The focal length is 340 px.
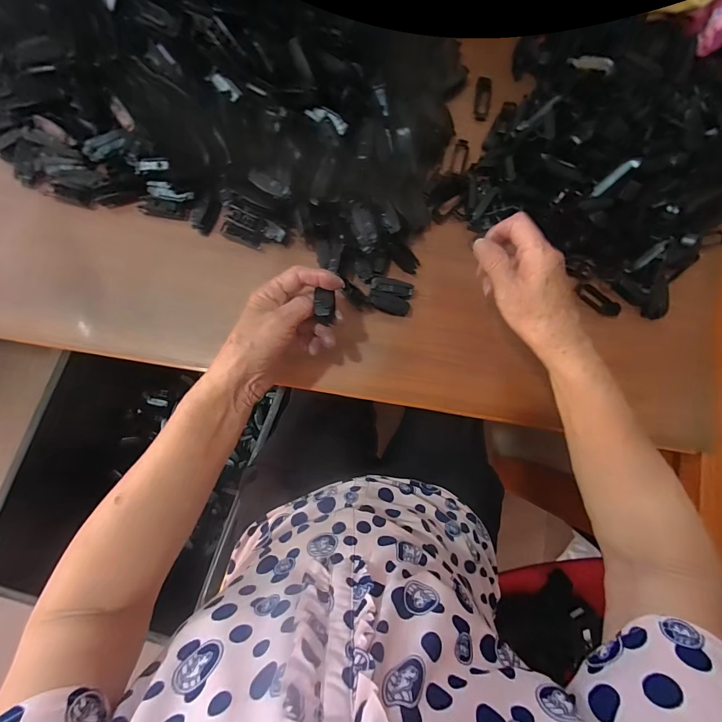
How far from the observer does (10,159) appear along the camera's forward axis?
0.37 metres

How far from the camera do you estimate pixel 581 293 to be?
410mm

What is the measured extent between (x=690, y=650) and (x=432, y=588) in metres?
0.16

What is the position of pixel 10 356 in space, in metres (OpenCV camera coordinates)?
(-0.981, -0.012, 0.950)

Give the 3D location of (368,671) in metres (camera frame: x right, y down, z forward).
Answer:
(0.004, 0.178, 0.195)

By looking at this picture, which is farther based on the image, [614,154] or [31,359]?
[31,359]

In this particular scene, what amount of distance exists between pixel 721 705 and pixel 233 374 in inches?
14.31

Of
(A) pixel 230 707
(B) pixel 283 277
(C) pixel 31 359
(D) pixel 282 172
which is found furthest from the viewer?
(C) pixel 31 359

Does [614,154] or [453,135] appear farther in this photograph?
[453,135]

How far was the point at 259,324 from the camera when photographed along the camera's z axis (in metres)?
0.28

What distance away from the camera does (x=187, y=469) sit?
27.8 centimetres

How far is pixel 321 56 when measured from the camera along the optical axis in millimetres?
358

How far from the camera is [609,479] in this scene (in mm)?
298

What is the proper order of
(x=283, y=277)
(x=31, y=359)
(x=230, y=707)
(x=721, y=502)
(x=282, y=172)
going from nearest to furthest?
(x=230, y=707) < (x=283, y=277) < (x=282, y=172) < (x=721, y=502) < (x=31, y=359)

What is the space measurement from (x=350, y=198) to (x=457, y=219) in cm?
13.5

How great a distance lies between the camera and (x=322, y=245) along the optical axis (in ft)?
1.25

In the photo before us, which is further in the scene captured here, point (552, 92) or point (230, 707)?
point (552, 92)

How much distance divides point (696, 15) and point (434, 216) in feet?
1.22

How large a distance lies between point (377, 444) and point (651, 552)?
29.3 centimetres

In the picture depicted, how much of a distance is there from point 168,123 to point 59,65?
14.2cm

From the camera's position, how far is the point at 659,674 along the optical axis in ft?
0.69

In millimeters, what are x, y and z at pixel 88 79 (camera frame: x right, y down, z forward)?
(-289, -298, 359)

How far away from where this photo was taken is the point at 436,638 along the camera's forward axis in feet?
0.77
